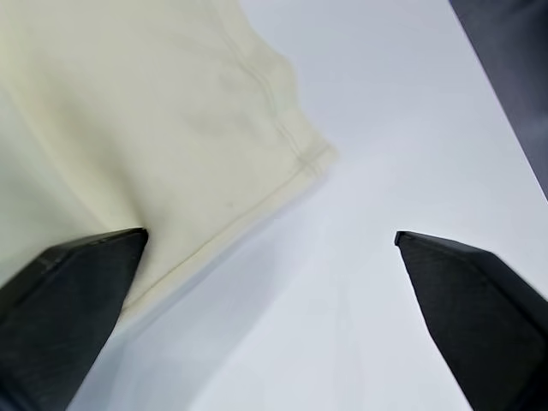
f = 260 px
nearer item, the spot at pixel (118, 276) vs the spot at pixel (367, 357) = spot at pixel (118, 276)
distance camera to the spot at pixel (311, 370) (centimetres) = 12.0
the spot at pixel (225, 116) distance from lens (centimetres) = 12.6
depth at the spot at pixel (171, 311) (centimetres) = 9.6
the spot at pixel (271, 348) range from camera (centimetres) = 11.4
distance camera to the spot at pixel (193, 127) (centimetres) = 11.5
